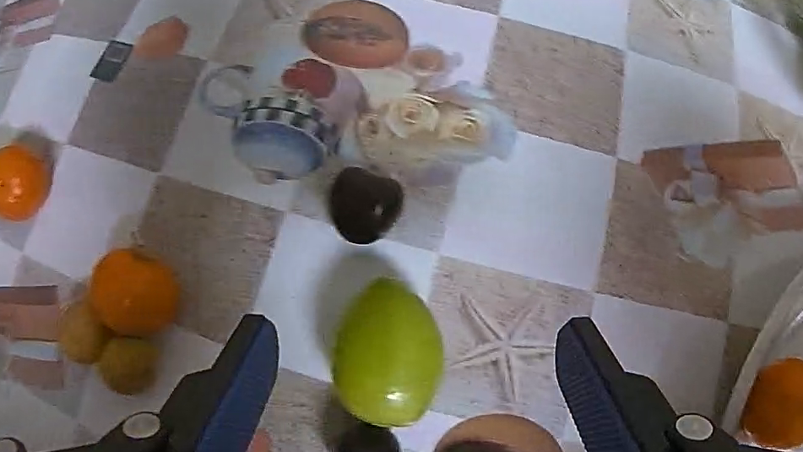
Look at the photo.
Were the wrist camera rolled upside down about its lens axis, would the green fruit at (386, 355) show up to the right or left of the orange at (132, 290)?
left
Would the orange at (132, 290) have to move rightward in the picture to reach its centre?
yes
